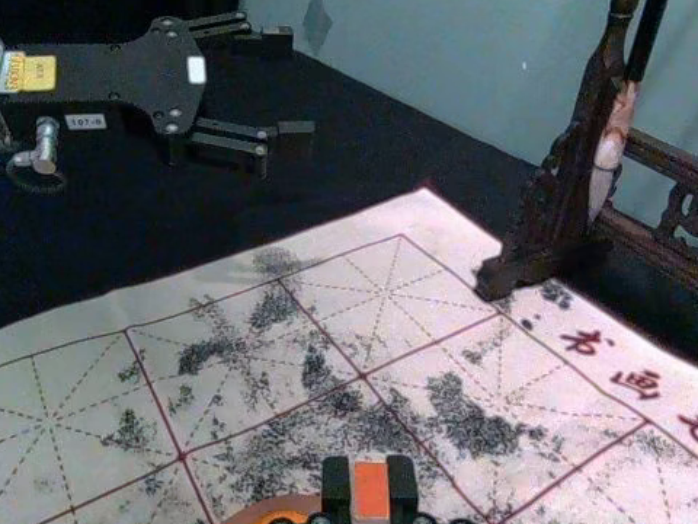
the spot at pixel (345, 515) or the spot at pixel (682, 163) nearer to camera -> The spot at pixel (345, 515).
How much is the distance from the spot at pixel (231, 147) to the spot at pixel (682, 163)? -> About 20.7 centimetres.
quick q: the spot at pixel (294, 192) farther from cam than the spot at pixel (231, 147)? -> Yes.
Tell me the distance from the viewpoint to the spot at pixel (521, 382). -> About 29.4 centimetres.
Compute the depth of the spot at pixel (615, 328) in camera coordinates. -> About 32.4 centimetres.
